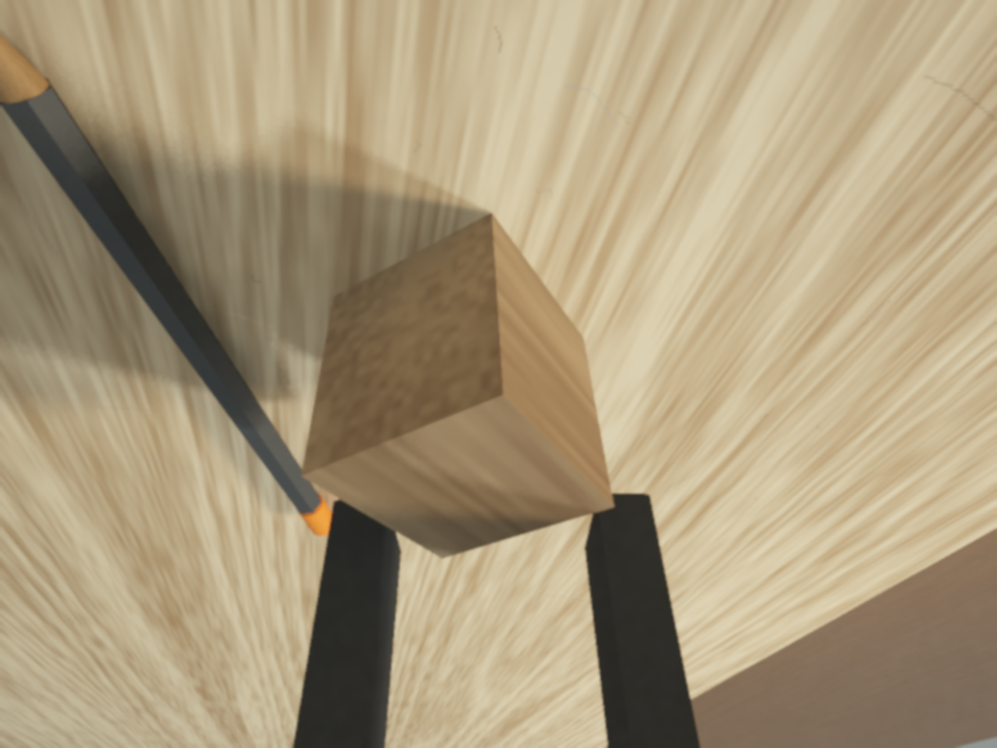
Input: Looking at this frame, should the TCP go left to align with the pencil? Write 1 for yes and 0 for no.
Output: 1
Input: How far is the fingertip position from the block (centimeters)?
Output: 5 centimeters
Input: Approach-axis distance from fingertips to pixel (697, 371), please. I need it in centimeters.
Output: 3 centimeters
Input: Tool tip moves 6 centimeters along its heading. Still short of the pencil afterwards? Write 1 for yes and 0 for no.
Output: 0
Input: Distance, please: fingertips to pixel (820, 565). I need it in centimeters.
Output: 17 centimeters
Input: Please report the distance between the lens and pixel (987, 90). I need it in centimeters.
Output: 10 centimeters
Input: Tell me which way, left or right, the TCP should go for pixel (987, 90).
Output: right
Input: Where does pixel (697, 371) sit, left or right, with respect to the gripper?
Output: right
